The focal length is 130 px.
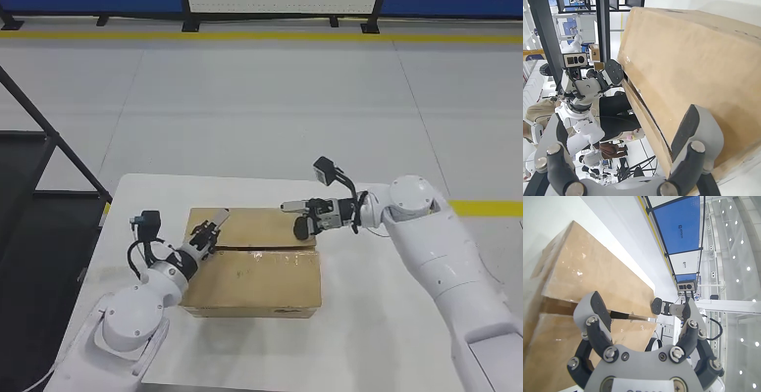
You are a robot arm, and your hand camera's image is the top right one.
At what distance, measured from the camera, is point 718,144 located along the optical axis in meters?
0.078

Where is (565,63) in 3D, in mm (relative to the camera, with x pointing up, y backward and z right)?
(82, -290, -188)

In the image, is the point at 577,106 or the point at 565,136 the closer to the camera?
the point at 565,136

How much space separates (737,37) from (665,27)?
95 mm

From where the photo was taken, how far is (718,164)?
94mm

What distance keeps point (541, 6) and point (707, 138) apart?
878mm

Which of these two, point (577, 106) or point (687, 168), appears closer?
point (687, 168)

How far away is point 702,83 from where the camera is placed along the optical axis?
4.19 inches

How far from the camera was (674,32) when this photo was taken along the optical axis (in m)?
0.148

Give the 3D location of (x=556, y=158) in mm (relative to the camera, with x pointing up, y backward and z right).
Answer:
(-34, -64, -47)

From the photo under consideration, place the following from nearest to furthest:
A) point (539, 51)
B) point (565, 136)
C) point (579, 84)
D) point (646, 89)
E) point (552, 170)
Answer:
point (552, 170) → point (565, 136) → point (646, 89) → point (579, 84) → point (539, 51)

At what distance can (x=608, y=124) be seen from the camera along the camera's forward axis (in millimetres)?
913

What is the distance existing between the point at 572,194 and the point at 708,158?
73 mm

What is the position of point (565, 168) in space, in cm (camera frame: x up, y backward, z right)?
(-3.7, -6.2, -4.0)

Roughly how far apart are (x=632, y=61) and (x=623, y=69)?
40 mm

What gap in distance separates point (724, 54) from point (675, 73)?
48 mm

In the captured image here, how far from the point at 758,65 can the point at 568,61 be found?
34.0 cm

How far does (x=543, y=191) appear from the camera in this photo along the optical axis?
61 mm

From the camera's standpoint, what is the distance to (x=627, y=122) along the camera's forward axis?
958 millimetres

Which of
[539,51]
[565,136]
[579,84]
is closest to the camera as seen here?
[565,136]

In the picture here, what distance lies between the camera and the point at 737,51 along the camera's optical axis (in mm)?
88

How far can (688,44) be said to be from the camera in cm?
12.5

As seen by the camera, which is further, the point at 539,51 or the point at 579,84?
the point at 539,51
